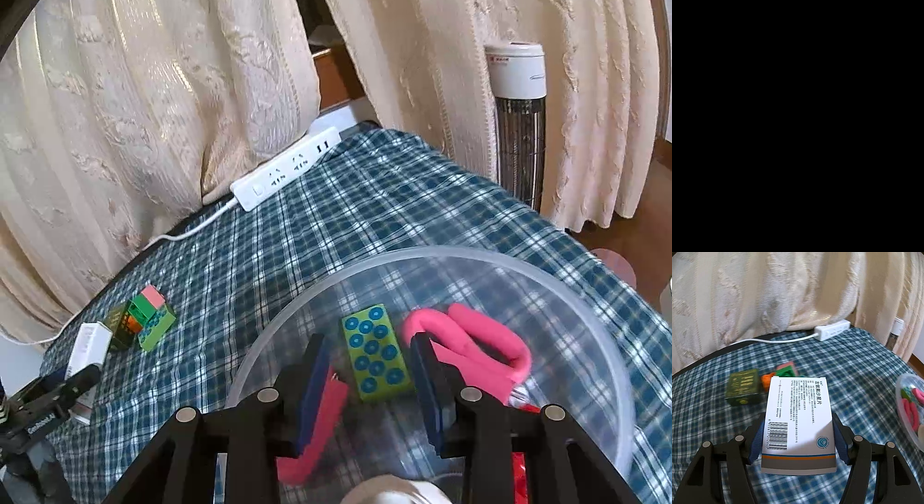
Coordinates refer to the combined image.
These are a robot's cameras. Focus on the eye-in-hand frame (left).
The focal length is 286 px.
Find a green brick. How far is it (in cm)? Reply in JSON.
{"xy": [378, 352], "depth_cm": 16.6}
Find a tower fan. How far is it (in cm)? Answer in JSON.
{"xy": [517, 126], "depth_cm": 42.9}
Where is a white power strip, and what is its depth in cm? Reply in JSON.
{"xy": [286, 169], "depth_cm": 39.5}
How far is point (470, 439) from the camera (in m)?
0.063
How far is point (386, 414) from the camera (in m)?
0.152
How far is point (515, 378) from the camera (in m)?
0.124
